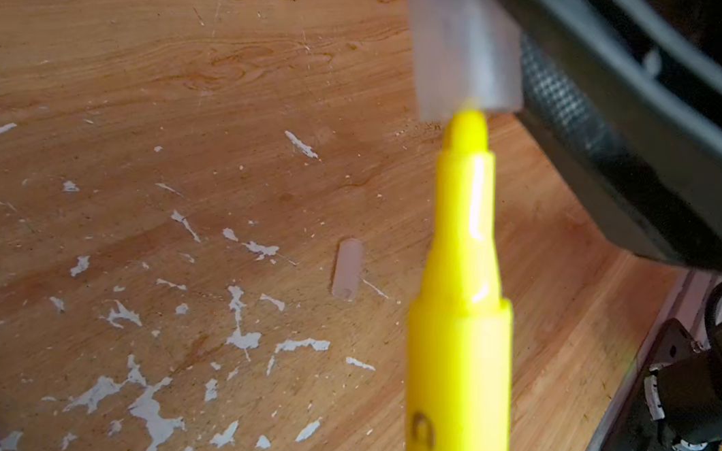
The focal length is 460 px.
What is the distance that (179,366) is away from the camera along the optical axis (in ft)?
0.81

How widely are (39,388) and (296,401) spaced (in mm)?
110

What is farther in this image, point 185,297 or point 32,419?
point 185,297

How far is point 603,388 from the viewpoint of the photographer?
0.34m

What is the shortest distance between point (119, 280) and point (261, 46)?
0.21 meters

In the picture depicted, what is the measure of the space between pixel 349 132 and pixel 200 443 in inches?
9.18

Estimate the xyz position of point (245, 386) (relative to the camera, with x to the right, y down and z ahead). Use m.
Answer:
(-0.058, 0.079, 0.252)

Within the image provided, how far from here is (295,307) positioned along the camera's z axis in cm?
28.5

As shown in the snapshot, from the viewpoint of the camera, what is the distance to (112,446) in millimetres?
221

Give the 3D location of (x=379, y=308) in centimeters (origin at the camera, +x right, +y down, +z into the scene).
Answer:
(1.5, 5.2, 30.5)

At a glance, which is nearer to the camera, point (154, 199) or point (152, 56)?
point (154, 199)

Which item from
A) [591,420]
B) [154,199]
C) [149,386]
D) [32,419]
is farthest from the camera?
[591,420]

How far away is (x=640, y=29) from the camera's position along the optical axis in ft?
0.18

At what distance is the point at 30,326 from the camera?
0.24 meters

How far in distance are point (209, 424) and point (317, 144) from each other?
0.20m

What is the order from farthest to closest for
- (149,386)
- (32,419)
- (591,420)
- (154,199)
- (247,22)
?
1. (247,22)
2. (591,420)
3. (154,199)
4. (149,386)
5. (32,419)

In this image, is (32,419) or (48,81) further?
(48,81)

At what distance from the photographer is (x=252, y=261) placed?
29.1cm

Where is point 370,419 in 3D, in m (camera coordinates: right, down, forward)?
(0.007, 0.105, 0.264)

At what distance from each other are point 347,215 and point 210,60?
0.14 m

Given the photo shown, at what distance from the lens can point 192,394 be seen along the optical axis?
0.24 meters

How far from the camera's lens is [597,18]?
2.21 inches

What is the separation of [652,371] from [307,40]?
0.40 m
